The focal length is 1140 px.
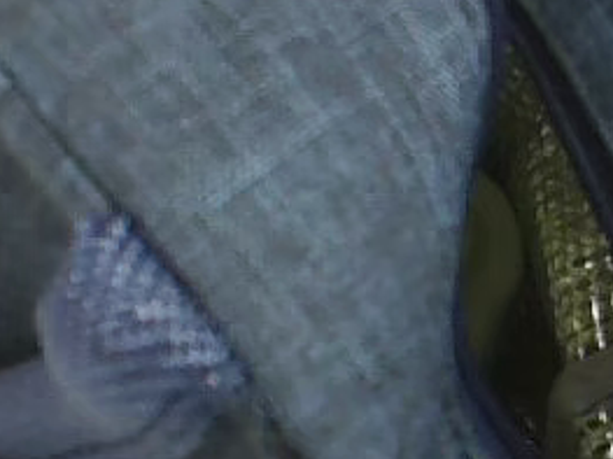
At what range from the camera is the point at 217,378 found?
98 mm

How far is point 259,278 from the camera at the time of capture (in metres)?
0.097

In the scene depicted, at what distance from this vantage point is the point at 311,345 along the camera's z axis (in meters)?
0.097

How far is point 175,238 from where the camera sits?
9.8 centimetres
